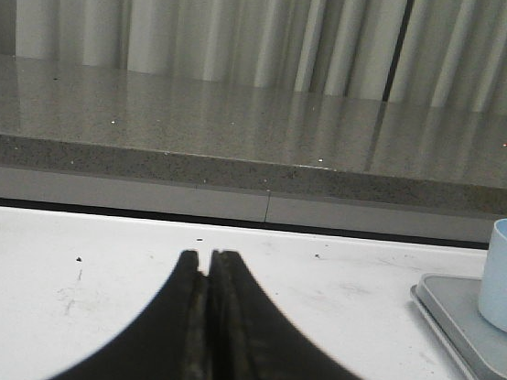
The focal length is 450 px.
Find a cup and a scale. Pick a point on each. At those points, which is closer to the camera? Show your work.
Cup: at (493, 287), depth ≈ 38.9 cm
Scale: at (447, 298), depth ≈ 42.8 cm
Comparison: 38.9 < 42.8
Closer to the camera: cup
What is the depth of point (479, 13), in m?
1.14
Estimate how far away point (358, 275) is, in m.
0.53
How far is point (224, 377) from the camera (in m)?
0.08
